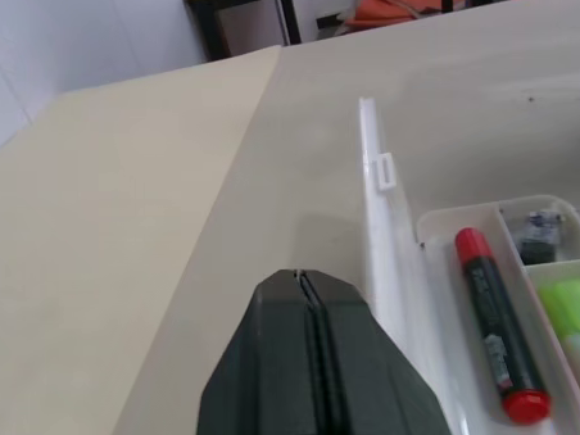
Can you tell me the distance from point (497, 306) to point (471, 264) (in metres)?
0.032

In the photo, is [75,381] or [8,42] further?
[8,42]

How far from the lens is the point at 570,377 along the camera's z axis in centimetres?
21.7

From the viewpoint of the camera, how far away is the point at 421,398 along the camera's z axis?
0.064 metres

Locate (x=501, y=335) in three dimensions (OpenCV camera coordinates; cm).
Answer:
(9.6, 5.4, 23.2)

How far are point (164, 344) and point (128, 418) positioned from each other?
5.6 centimetres

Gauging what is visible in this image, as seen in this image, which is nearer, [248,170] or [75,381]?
[75,381]

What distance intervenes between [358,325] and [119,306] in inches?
12.70

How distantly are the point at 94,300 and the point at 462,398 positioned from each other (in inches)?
10.62

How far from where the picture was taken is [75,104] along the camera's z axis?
85.9cm

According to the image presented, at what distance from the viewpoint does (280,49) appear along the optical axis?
0.807 m

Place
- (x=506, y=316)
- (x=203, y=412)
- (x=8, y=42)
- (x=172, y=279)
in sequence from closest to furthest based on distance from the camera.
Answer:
(x=203, y=412) → (x=506, y=316) → (x=172, y=279) → (x=8, y=42)

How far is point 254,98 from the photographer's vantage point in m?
0.643

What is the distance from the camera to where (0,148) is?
0.760 m

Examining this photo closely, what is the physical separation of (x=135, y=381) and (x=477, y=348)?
0.193 metres

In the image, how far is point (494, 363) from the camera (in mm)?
224

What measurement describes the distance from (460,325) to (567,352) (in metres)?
0.049

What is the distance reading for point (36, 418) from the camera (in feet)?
0.943

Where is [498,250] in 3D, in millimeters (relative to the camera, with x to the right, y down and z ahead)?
(117, 19, 290)

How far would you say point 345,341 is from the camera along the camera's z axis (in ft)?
0.222

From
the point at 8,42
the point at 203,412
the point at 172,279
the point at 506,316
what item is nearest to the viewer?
the point at 203,412

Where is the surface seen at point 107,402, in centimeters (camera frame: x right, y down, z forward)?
(-10.8, 10.9, 28.5)

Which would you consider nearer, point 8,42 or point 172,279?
point 172,279
